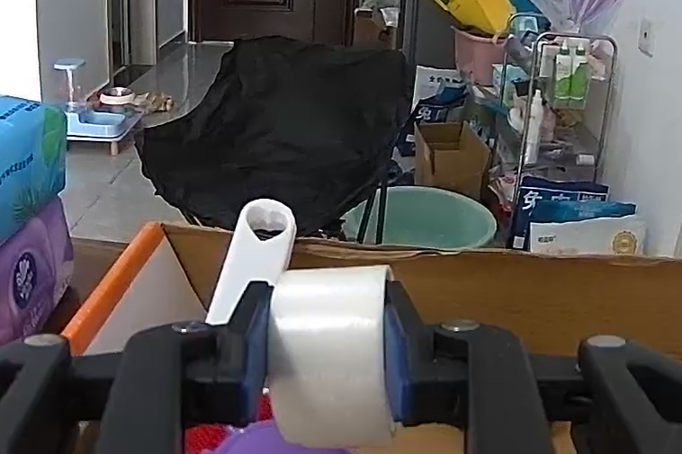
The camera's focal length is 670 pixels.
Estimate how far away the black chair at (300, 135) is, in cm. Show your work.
Physical span ≈ 55.2 cm
Endpoints: (144, 125), (398, 142)
Span in pixels = √((398 - 144)² + (142 - 125)²) = 255 px
Distance from the camera = focal length × physical span / span in pixels = 670 × 55.2 / 255 = 145.0 cm
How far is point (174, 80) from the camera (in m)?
3.59
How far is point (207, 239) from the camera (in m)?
0.32
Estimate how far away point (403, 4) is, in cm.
290.9
